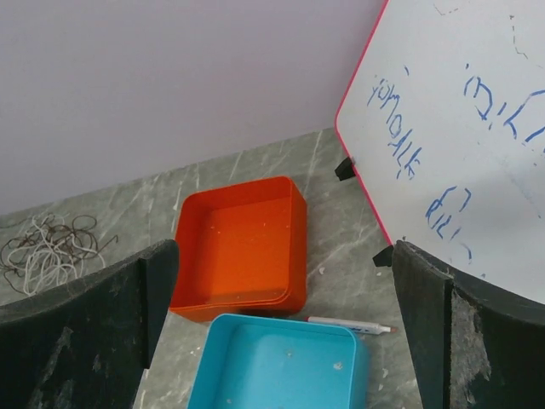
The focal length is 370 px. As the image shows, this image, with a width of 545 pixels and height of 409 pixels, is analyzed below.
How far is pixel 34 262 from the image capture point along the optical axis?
74.7 centimetres

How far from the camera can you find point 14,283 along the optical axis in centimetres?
73.9

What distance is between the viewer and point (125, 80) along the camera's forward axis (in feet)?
1.869

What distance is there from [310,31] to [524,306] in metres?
0.485

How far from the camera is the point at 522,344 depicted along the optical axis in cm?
5.9

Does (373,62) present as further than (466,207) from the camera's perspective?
Yes

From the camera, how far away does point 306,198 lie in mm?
566

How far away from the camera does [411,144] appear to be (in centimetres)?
40.2

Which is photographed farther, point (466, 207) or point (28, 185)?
point (28, 185)

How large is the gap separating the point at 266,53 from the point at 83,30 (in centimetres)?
24.4

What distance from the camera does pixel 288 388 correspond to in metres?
0.433

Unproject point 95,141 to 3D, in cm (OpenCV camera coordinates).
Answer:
(-31.4, -11.2, 67.9)

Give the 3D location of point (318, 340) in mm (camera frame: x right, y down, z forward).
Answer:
(57, 165, 447)

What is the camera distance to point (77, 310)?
0.085 metres

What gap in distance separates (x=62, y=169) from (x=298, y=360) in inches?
23.31

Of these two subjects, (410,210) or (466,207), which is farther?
(410,210)

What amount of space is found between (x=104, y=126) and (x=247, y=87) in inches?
10.46
